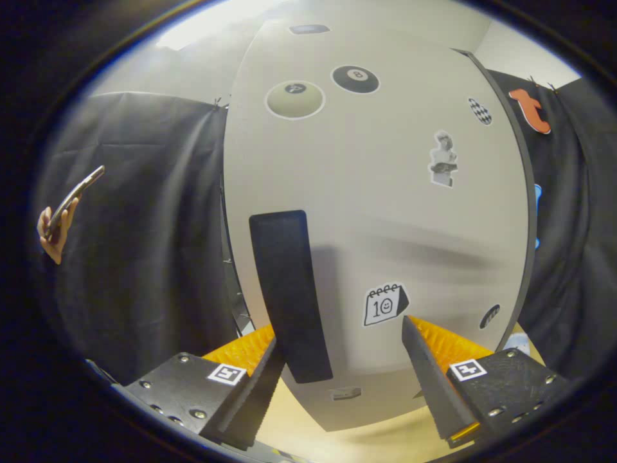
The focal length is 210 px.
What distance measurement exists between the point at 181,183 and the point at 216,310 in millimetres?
632

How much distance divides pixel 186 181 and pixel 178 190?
2.32 inches

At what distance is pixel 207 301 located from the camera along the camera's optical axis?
2.595 ft

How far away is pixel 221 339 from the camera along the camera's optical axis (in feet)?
2.679

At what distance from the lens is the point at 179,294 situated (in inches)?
26.33

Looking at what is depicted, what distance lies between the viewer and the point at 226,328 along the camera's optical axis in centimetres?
86.1

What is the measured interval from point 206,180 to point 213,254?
1.218 feet

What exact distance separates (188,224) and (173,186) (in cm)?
18.3

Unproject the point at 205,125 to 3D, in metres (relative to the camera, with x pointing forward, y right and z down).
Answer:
(0.798, -0.523, -0.569)

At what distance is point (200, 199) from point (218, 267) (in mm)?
349

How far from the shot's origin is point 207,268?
82.3 centimetres

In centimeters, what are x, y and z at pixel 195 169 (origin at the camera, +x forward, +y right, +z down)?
(78.0, -50.2, -30.3)

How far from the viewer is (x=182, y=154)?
0.698 meters

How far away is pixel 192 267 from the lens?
74.0 centimetres

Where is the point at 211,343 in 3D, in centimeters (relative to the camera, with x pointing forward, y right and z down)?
(75.5, -47.2, 56.0)

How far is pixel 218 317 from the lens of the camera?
2.726 ft

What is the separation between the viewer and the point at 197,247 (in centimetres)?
78.0
